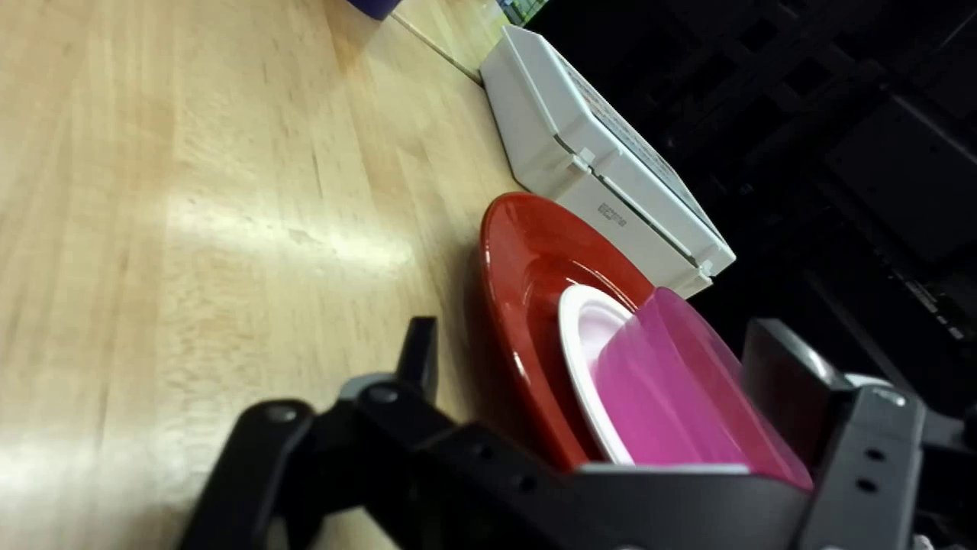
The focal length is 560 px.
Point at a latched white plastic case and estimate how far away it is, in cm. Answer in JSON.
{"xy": [611, 161], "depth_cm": 38.3}
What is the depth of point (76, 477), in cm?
9.4
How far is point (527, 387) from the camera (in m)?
0.18
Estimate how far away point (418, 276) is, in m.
0.21
